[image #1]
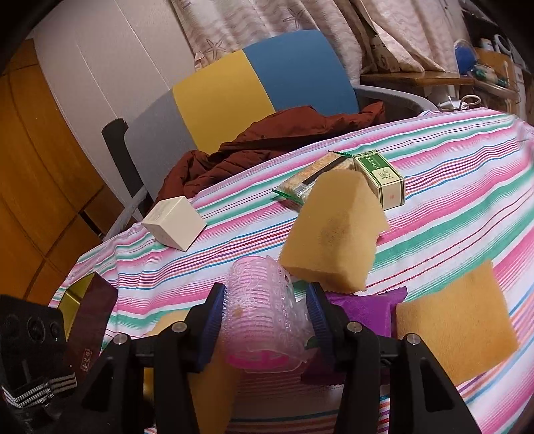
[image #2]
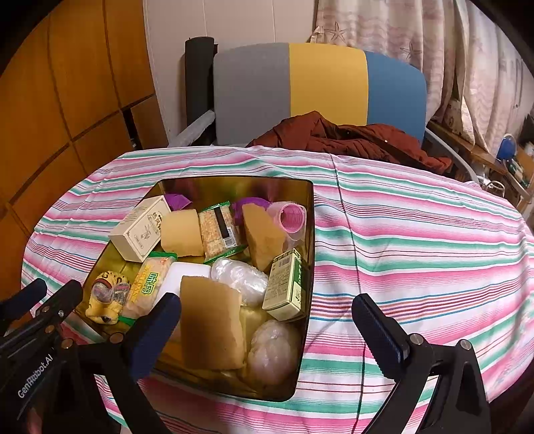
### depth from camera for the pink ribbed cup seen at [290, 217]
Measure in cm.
22.4 centimeters

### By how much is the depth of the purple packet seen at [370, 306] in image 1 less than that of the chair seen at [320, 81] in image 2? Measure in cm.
62.6 centimeters

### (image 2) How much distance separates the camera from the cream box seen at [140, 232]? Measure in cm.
23.9 centimeters

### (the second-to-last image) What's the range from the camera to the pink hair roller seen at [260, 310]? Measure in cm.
9.1 centimeters

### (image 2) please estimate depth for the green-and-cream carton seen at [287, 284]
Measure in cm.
18.1 centimeters

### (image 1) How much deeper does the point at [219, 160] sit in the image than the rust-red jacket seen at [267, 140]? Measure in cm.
8.2 centimeters

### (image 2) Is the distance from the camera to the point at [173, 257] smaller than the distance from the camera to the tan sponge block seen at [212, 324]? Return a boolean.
False

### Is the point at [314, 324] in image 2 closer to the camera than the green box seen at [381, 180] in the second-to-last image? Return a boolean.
False

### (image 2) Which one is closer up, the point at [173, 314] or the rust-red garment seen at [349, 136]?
The point at [173, 314]

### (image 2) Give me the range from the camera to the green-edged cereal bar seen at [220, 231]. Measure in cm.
27.1 centimeters

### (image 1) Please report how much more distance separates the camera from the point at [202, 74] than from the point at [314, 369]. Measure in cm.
58.7 centimeters

